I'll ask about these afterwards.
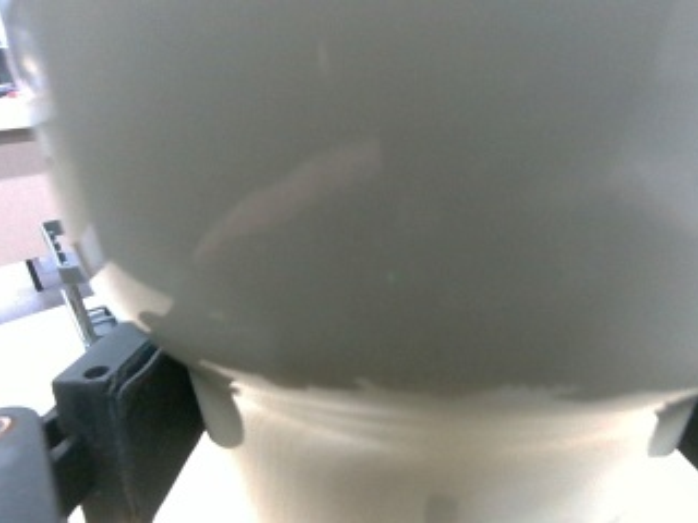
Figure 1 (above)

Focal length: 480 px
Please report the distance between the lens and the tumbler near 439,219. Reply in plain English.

1.7 inches.

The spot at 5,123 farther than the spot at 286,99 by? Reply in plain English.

Depth difference is 47.1 inches.

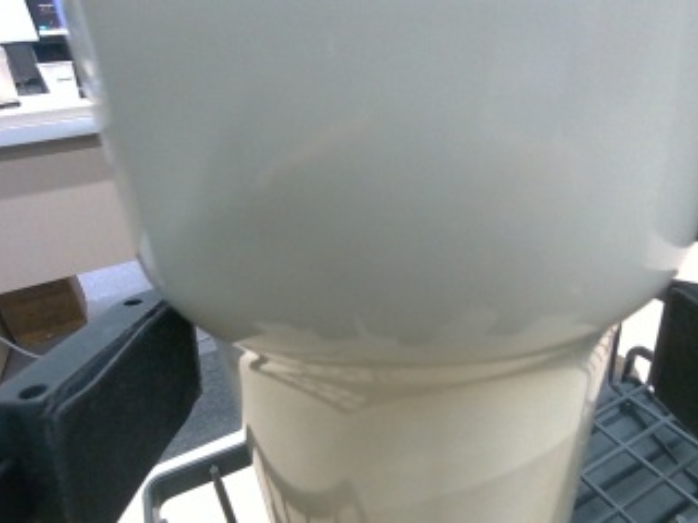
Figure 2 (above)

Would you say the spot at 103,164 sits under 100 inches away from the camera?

yes

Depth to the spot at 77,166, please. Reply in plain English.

I'd say 47.1 inches.

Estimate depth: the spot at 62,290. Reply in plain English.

Estimated at 63.6 inches.

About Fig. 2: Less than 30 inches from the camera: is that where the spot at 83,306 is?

no

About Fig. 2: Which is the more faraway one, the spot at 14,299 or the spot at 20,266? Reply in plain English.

The spot at 14,299 sits farther back.

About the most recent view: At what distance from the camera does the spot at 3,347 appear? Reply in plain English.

Somewhere near 59.4 inches.

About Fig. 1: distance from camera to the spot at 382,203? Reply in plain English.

1.7 inches.

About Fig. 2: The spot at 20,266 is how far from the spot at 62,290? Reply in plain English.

Around 15.8 inches.

